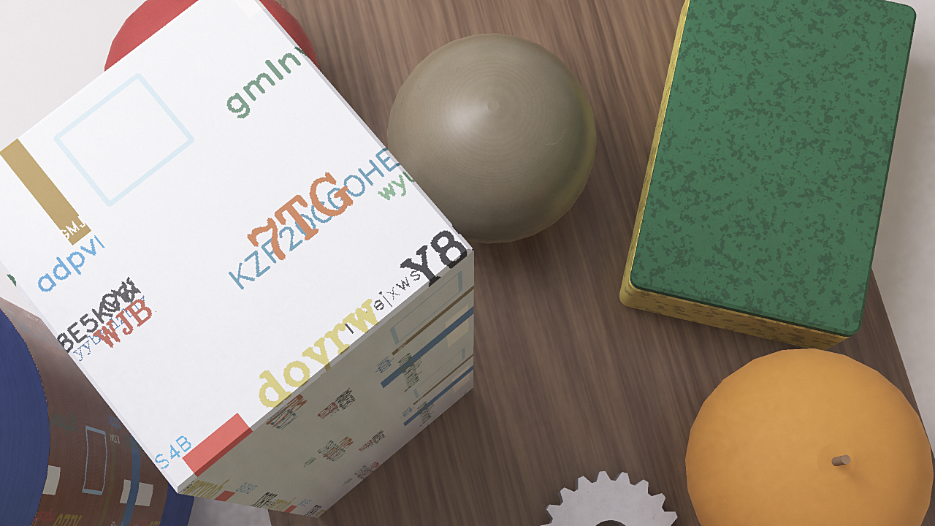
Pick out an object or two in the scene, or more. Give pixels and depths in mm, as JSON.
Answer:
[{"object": "box", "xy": [239, 264], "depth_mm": 236}]

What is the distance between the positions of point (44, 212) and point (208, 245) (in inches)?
1.18

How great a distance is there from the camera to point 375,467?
434 mm

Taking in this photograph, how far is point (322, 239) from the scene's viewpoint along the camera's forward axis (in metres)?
0.237

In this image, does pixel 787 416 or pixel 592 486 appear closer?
pixel 787 416

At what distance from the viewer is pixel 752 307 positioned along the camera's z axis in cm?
41.2

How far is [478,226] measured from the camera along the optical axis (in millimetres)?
410

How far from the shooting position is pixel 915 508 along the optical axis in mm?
381

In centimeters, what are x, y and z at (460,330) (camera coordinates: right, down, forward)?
(-0.2, 1.6, 31.0)

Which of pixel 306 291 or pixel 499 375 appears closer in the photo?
pixel 306 291

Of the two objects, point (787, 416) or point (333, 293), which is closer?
point (333, 293)

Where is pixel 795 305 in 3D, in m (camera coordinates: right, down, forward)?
(0.101, 0.013, 0.412)

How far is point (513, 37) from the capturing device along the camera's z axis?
416 millimetres

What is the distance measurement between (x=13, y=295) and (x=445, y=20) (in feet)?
0.576

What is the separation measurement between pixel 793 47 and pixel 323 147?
0.770 ft

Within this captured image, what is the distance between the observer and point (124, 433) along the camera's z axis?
352mm

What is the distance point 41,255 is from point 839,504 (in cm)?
23.5

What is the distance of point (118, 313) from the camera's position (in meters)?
0.234
